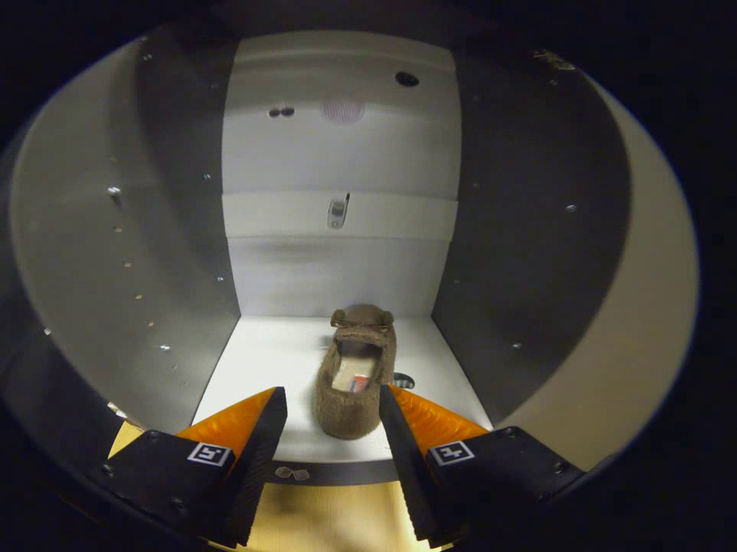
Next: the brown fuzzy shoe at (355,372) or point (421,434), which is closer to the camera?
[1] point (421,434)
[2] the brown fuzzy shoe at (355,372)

1

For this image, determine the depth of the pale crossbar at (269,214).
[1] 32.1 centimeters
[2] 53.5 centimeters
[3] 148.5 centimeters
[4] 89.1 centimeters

1

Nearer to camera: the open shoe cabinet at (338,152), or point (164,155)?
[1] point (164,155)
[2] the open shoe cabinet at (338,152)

1

